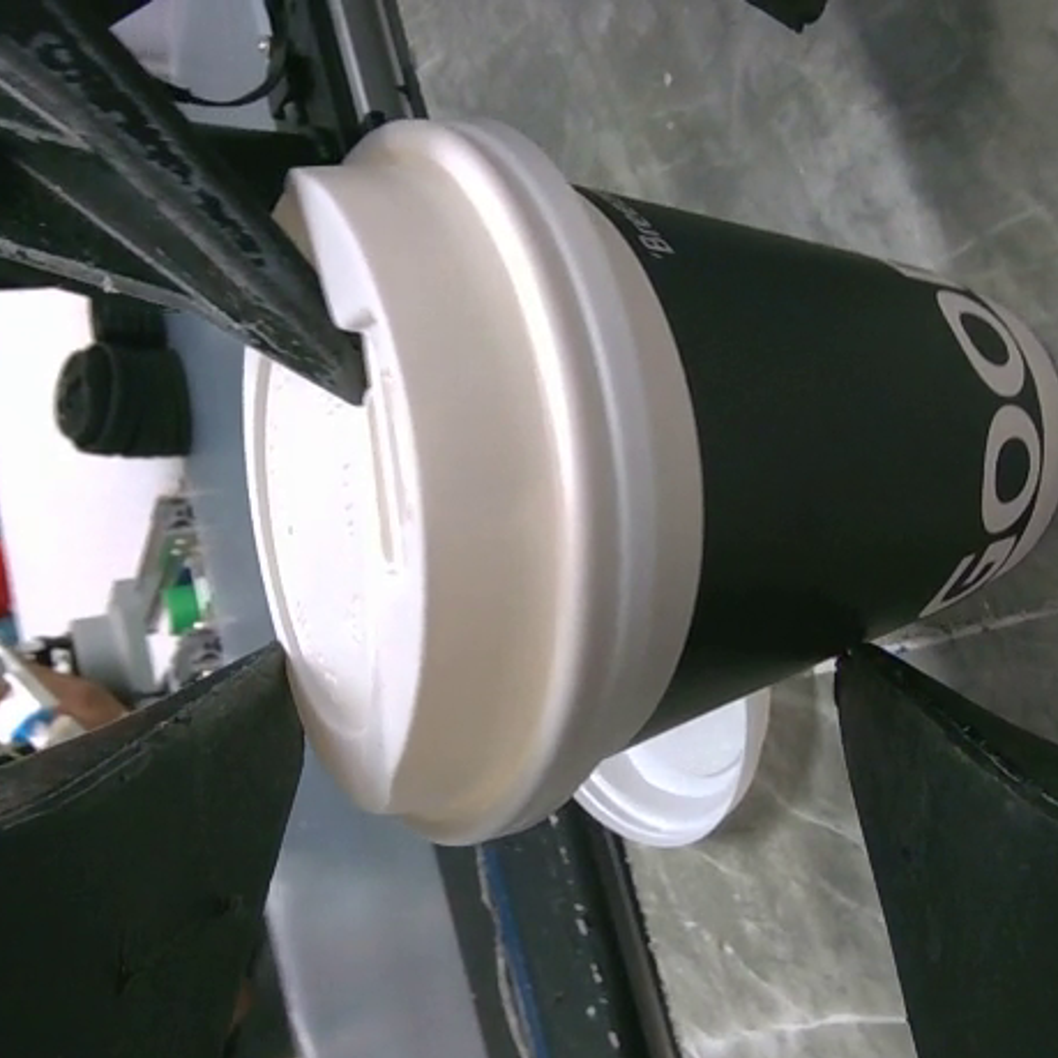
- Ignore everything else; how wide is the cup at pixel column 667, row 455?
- 0.101 m
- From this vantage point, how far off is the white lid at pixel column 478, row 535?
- 0.083 m
